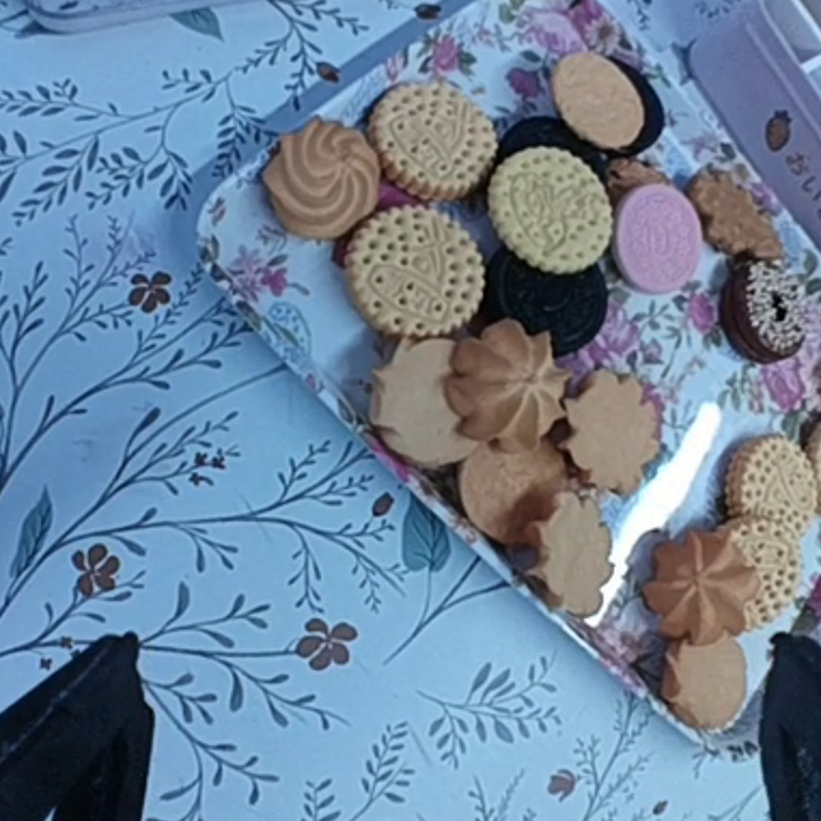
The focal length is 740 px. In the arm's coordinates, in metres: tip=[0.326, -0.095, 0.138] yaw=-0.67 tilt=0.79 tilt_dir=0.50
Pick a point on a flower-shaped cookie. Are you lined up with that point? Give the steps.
Flower-shaped cookie: pixel (505, 388)
Going straight down, the gripper lands at: (299, 589)
Offset right in the image ~ 0.059 m
Offset up in the image ~ 0.063 m
Image right, in the arm's axes = (cos(yaw), sin(yaw)) = (cos(-0.67), sin(-0.67)) = (0.784, -0.621)
Image up, in the arm's axes = (-sin(yaw), cos(yaw)) = (0.621, 0.784)
Move = offset right * image right + offset up * image up = 0.059 * (0.784, -0.621) + 0.063 * (0.621, 0.784) = (0.085, 0.013) m
Goal = tip + move = (0.326, -0.095) + (0.085, 0.013) = (0.411, -0.082) m
Length of the move = sqrt(0.085**2 + 0.013**2) = 0.086 m
Lined up (within 0.02 m)? 0.086 >= 0.02, so no
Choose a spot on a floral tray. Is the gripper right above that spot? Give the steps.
Floral tray: pixel (714, 399)
Going straight down, the gripper lands at: (299, 589)
Offset right in the image ~ 0.166 m
Offset up in the image ~ 0.068 m
Image right, in the arm's axes = (cos(yaw), sin(yaw)) = (cos(-0.67), sin(-0.67)) = (0.784, -0.621)
Image up, in the arm's axes = (-sin(yaw), cos(yaw)) = (0.621, 0.784)
Move = offset right * image right + offset up * image up = 0.166 * (0.784, -0.621) + 0.068 * (0.621, 0.784) = (0.172, -0.050) m
Goal = tip + move = (0.326, -0.095) + (0.172, -0.050) = (0.498, -0.145) m
Length of the move = sqrt(0.172**2 + (-0.050)**2) = 0.179 m
Lined up (within 0.02 m)? 0.179 >= 0.02, so no
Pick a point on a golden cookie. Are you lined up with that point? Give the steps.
Golden cookie: pixel (412, 266)
Going straight down, the gripper lands at: (299, 589)
Offset right in the image ~ 0.033 m
Offset up in the image ~ 0.105 m
Image right, in the arm's axes = (cos(yaw), sin(yaw)) = (cos(-0.67), sin(-0.67)) = (0.784, -0.621)
Image up, in the arm's axes = (-sin(yaw), cos(yaw)) = (0.621, 0.784)
Move = offset right * image right + offset up * image up = 0.033 * (0.784, -0.621) + 0.105 * (0.621, 0.784) = (0.091, 0.062) m
Goal = tip + move = (0.326, -0.095) + (0.091, 0.062) = (0.417, -0.033) m
Length of the move = sqrt(0.091**2 + 0.062**2) = 0.110 m
Lined up (within 0.02 m)? 0.110 >= 0.02, so no
